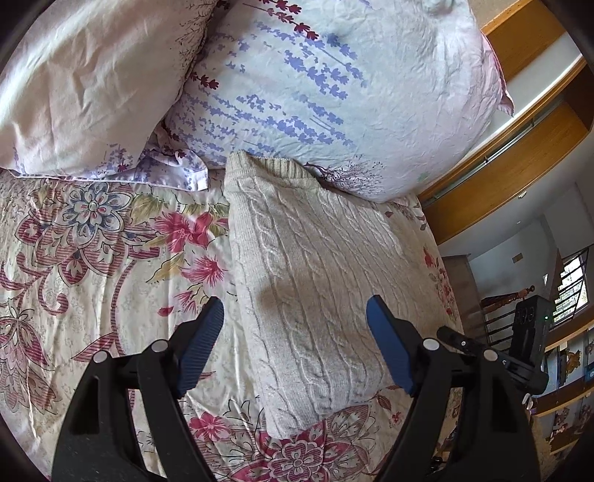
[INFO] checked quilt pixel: Not found.
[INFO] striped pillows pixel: Not in this picture.
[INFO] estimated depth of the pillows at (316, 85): 5.9 inches.
